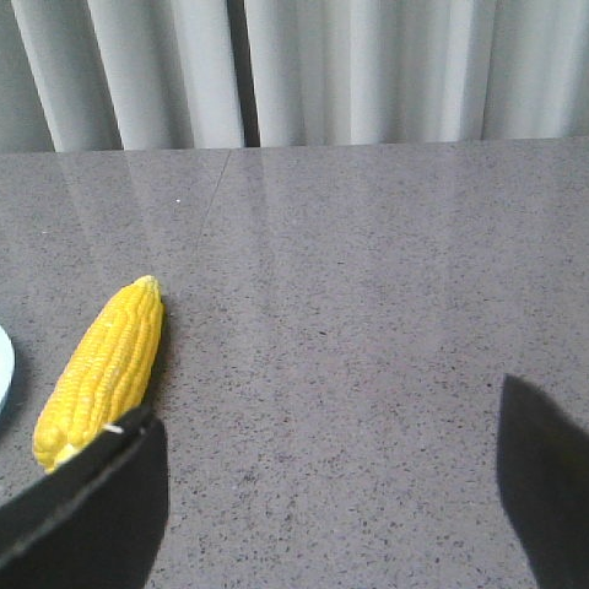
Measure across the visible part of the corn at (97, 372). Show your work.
Real span ~ 4.8 cm
Edges: (72, 358), (141, 397)
Span in the image = sqrt((141 - 72)**2 + (397 - 358)**2) = 79 px
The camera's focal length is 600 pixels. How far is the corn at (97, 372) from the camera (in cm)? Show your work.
Distance = focal length * real span / span in the image = 600 * 4.8 / 79 = 36.5 cm
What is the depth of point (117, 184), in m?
0.67
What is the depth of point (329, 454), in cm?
36.3
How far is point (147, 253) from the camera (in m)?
0.56
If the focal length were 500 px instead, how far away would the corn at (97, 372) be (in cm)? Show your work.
Distance = focal length * real span / span in the image = 500 * 4.8 / 79 = 30.4 cm
